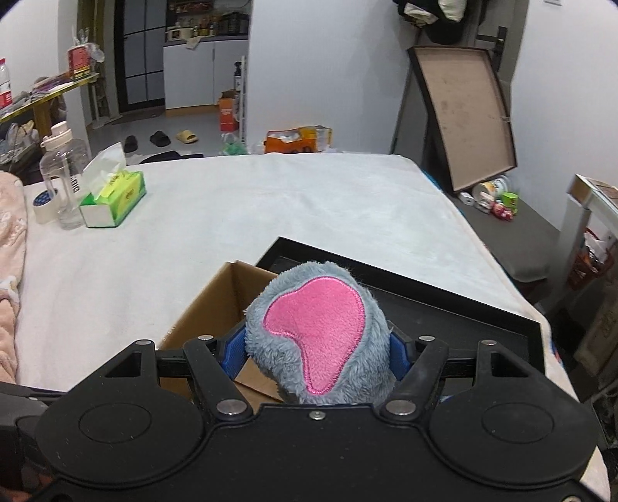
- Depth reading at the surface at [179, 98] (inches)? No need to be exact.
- 87 in
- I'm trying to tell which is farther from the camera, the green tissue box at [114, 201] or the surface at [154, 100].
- the surface at [154, 100]
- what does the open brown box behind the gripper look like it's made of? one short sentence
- It looks like it's made of cardboard.
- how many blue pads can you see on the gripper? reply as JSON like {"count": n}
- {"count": 2}
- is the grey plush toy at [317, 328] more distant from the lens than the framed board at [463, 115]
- no
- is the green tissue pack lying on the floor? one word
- No
